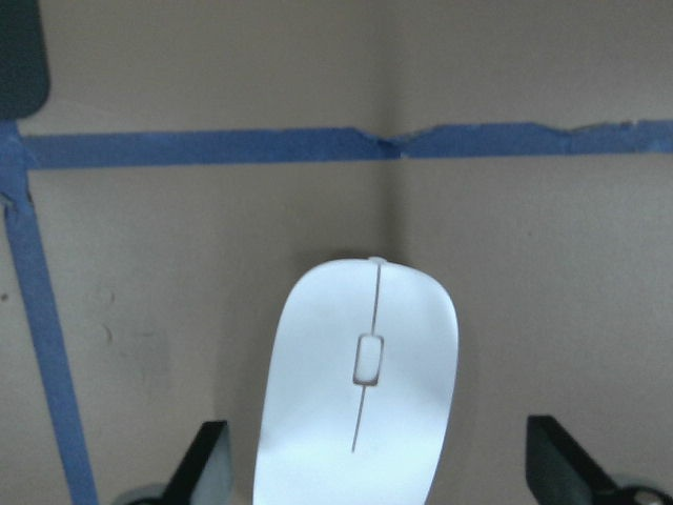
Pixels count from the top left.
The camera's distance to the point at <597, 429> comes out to 7 inches.
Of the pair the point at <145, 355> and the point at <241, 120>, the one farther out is the point at <145, 355>.
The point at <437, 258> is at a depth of 6 inches.
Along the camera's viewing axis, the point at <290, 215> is 6 inches out.
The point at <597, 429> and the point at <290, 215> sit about 6 inches from each other.
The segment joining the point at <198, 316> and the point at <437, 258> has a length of 3 inches.
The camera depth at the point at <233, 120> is 6 inches.
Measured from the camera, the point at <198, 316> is 6 inches away.
